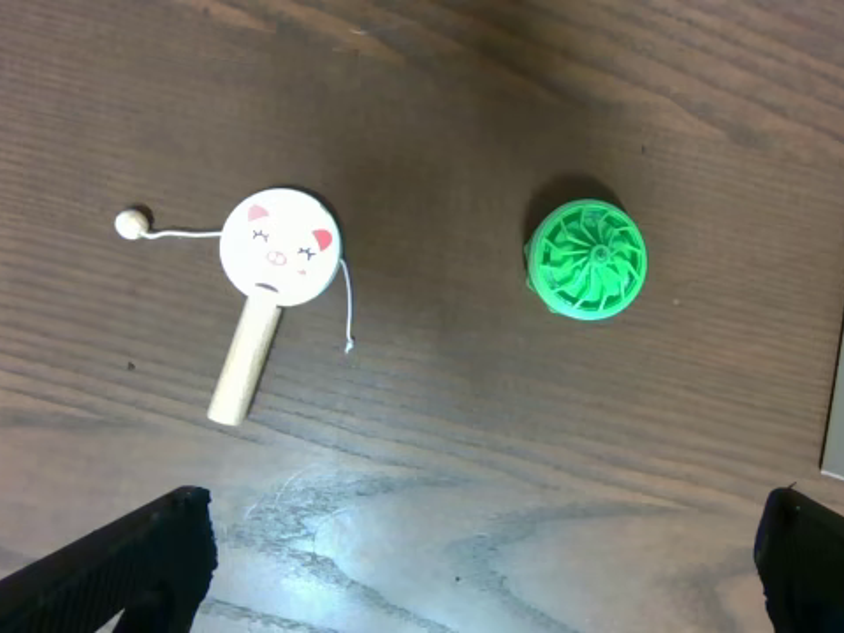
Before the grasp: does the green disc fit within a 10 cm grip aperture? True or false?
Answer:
True
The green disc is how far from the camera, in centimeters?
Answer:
It's roughly 24.1 cm from the lens.
